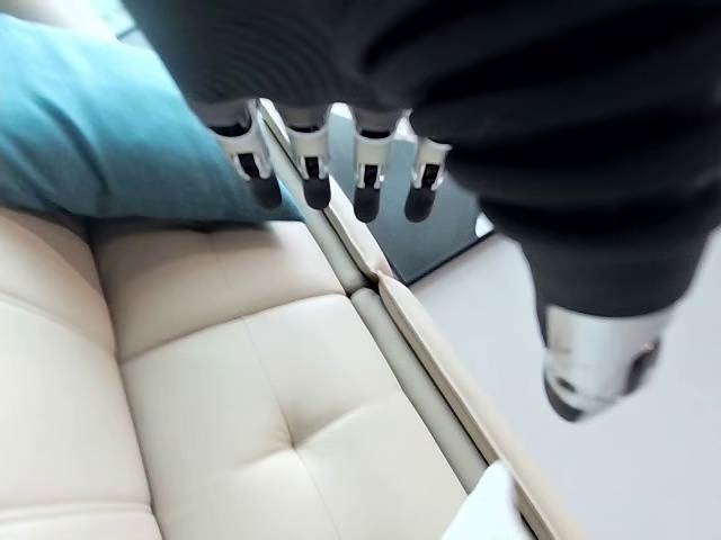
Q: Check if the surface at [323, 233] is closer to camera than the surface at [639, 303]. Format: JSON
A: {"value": false}
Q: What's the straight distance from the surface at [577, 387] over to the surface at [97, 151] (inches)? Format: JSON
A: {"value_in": 19.2}
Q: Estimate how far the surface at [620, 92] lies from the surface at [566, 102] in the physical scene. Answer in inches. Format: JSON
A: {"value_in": 0.3}
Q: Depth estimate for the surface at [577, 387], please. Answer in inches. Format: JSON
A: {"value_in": 5.6}
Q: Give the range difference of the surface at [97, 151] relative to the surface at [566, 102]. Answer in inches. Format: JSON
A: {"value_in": 12.2}
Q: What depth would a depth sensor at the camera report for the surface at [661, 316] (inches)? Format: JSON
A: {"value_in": 4.1}
